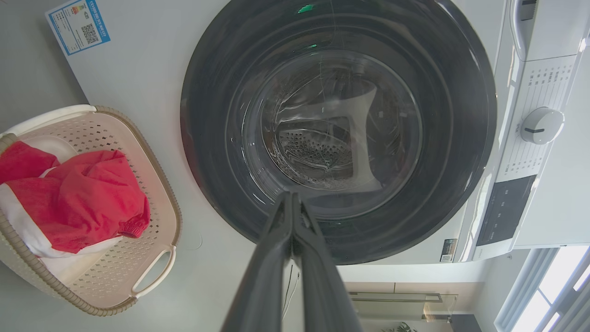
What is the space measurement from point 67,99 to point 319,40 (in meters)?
0.453

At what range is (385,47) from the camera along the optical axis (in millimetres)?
297

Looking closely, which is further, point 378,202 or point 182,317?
point 182,317

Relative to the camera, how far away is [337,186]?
430 millimetres

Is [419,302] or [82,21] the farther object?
[419,302]

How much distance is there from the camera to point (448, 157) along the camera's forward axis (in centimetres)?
34.0

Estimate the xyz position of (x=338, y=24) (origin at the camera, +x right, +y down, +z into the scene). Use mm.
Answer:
(56, -202, 291)

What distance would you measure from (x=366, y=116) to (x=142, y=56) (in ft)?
1.200

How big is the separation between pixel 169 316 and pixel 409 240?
720 mm

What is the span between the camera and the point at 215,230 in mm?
479

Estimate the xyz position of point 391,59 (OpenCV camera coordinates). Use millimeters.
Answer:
(134, -166, 310)

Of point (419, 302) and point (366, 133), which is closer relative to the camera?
point (366, 133)

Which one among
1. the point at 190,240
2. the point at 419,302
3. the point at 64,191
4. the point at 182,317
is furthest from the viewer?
the point at 419,302

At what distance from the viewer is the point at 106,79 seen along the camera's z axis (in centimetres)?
36.0

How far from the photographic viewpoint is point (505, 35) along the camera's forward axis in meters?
0.290

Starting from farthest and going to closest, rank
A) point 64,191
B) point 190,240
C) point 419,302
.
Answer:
point 419,302 > point 190,240 > point 64,191

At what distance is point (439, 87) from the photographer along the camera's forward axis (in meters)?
0.303

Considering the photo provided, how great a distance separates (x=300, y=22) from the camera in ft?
0.946

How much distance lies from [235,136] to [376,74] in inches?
9.46

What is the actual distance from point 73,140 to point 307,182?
402 mm

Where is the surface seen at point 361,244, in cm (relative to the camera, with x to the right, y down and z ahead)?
(12.3, 12.6, 42.4)

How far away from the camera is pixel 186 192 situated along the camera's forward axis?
0.441 m

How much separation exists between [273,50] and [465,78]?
0.855 feet
